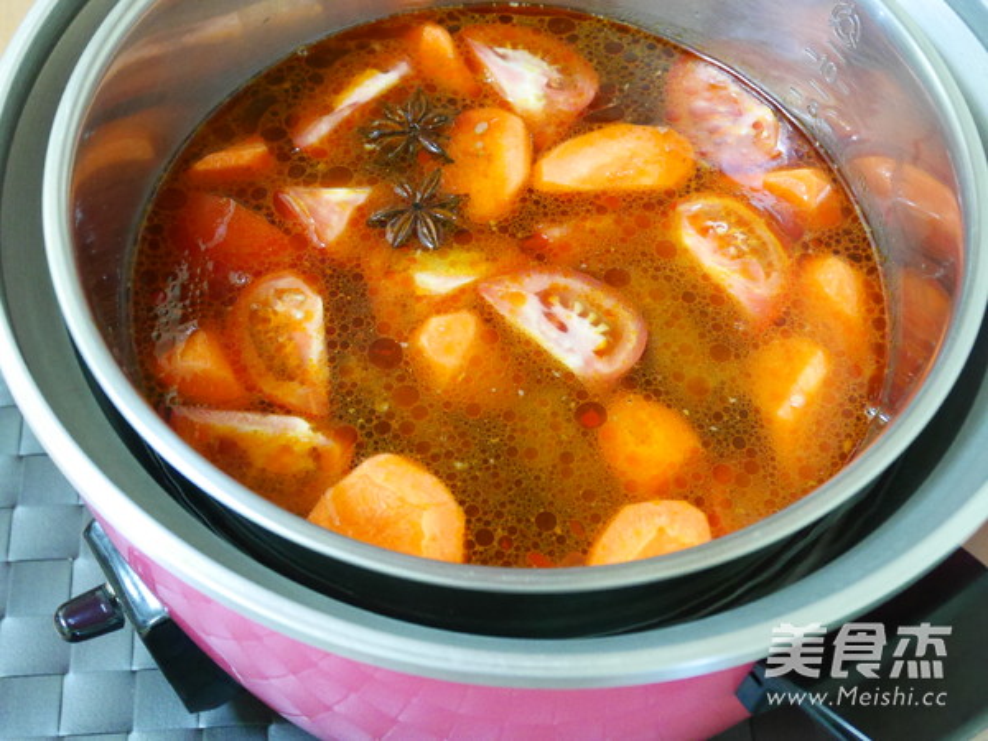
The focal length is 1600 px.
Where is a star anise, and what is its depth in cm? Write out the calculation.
Location: (420, 214)
Endpoints: (371, 224), (463, 196)
Apparent size = √((463 - 371)² + (224 - 196)²) = 96 px
True size ≈ 3.0 cm
Distance = focal length · true size / apparent size = 1600 · 3.0 / 96 = 50.0 cm
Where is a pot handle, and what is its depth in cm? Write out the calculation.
Location: (147, 628)
Endpoints: (84, 535), (226, 702)
Apparent size = √((226 - 84)² + (702 - 535)²) = 219 px
True size ≈ 6.4 cm
Distance = focal length · true size / apparent size = 1600 · 6.4 / 219 = 46.8 cm
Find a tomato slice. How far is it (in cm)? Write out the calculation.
Location: (267, 452)
Endpoints: (170, 420), (343, 475)
Apparent size = √((343 - 170)² + (475 - 420)²) = 182 px
True size ≈ 5.1 cm
Distance = focal length · true size / apparent size = 1600 · 5.1 / 182 = 44.8 cm
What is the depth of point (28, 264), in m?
0.416
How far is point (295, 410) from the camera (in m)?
0.457
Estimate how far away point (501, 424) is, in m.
0.458
